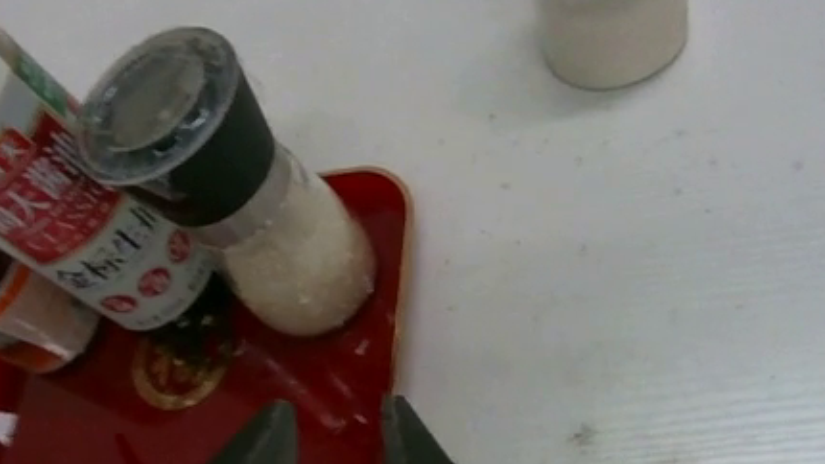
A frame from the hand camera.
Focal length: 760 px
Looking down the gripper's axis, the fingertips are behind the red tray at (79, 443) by 109mm.
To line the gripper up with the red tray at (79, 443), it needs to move 132mm to the left.
